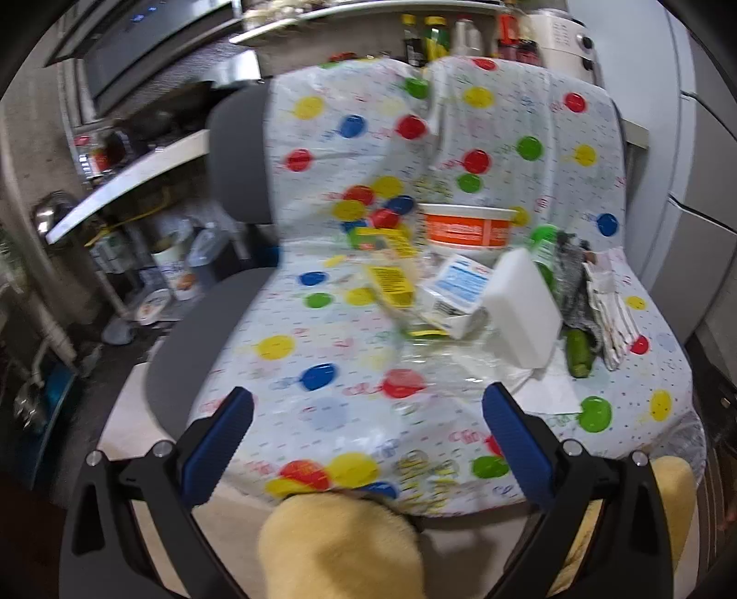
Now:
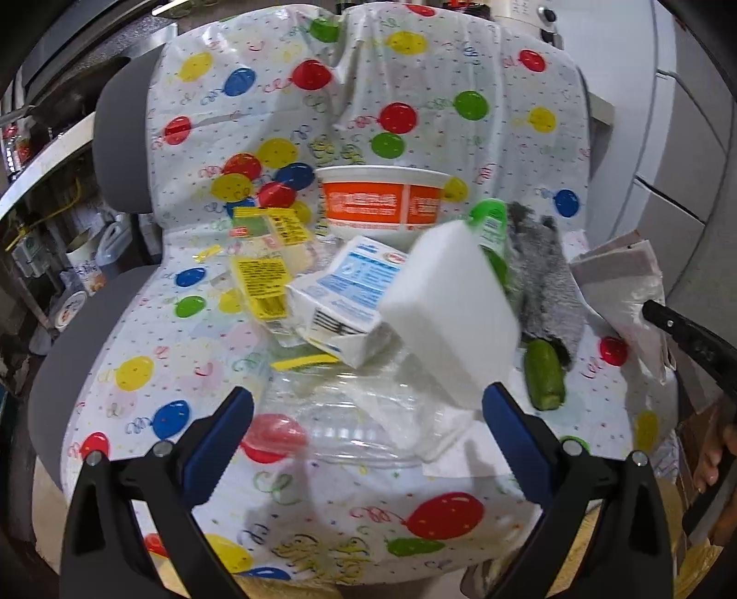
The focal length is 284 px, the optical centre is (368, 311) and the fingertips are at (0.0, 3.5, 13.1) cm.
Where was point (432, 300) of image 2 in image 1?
[513, 295]
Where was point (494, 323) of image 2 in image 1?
[546, 314]
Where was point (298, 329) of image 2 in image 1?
[422, 313]
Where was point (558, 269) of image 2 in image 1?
[589, 279]
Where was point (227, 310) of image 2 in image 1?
[355, 303]
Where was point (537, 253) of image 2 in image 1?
[575, 267]
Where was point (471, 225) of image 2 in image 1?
[532, 247]
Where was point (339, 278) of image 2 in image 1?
[447, 282]
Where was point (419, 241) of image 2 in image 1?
[500, 259]
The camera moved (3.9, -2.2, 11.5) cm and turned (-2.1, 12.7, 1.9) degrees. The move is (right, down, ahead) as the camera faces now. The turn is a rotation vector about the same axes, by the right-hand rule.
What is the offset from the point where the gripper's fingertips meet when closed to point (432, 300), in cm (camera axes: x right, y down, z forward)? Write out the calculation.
Match in image 1: (513, 295)
Lens distortion: too large to triangulate
Depth ≈ 12.9 cm
Right of the camera = (x - centre x) · depth / focal length = (432 - 368) · 12.9 / 284 = 2.9 cm
Down from the camera = (y - centre y) · depth / focal length = (300 - 311) · 12.9 / 284 = -0.5 cm
From the fingertips = (right, down, depth) - fingertips = (2.9, -0.5, 12.9) - (0.0, 3.5, 13.1) = (2.9, -4.0, -0.2) cm
Is that point where the fingertips would close? no
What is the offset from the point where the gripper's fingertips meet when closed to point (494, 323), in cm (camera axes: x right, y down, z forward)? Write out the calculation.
Match in image 1: (546, 314)
Lens distortion: too large to triangulate
Depth ≈ 16.3 cm
Right of the camera ≈ 7.8 cm
Down from the camera ≈ 0.8 cm
From the fingertips = (right, down, depth) - fingertips = (7.8, 0.8, 16.3) - (0.0, 3.5, 13.1) = (7.8, -2.7, 3.2) cm
Is that point where the fingertips would close? no
